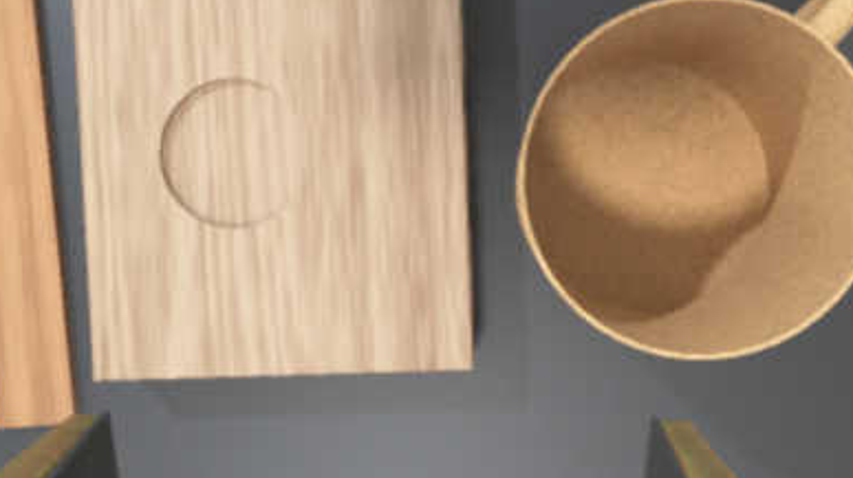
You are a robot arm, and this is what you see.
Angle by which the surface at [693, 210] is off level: 0°
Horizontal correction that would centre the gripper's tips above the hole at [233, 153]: 0.093 m
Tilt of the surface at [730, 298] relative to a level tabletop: 89°
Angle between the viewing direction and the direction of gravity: 5°
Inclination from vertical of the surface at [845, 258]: 1°
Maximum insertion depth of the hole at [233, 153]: 0.004 m
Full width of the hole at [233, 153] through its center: 0.053 m
